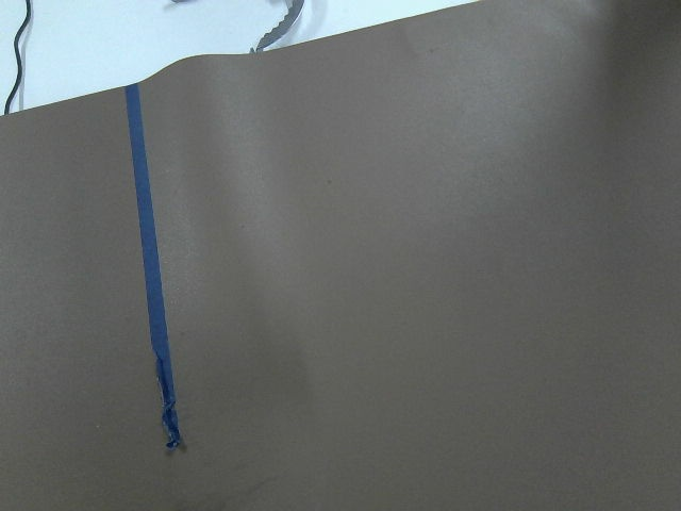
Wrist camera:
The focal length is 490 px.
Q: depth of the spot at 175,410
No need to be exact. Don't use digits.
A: twenty-eight centimetres
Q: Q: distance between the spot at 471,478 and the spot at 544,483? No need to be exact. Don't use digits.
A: four centimetres
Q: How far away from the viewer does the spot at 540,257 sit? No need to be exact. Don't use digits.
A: twenty-nine centimetres
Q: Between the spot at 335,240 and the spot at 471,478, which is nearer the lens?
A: the spot at 471,478
